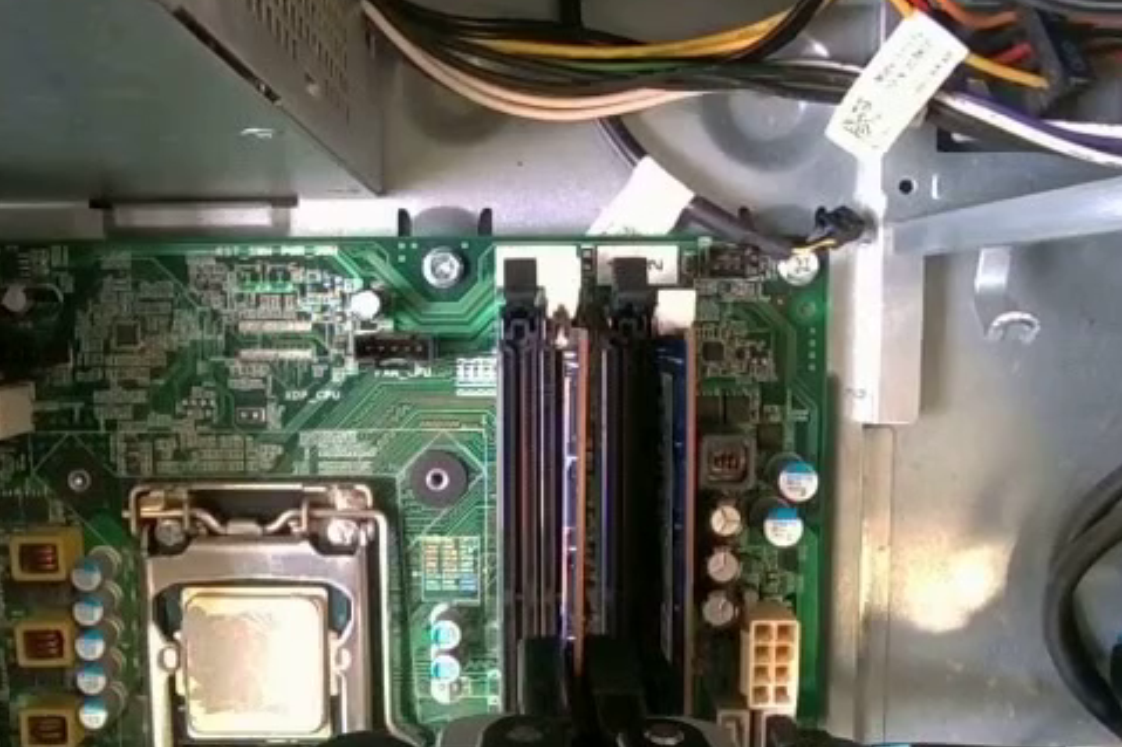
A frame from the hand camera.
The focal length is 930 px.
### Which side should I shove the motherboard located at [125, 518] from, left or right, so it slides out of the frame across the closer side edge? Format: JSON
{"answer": "right"}

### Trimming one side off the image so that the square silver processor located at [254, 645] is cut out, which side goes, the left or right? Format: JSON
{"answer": "left"}

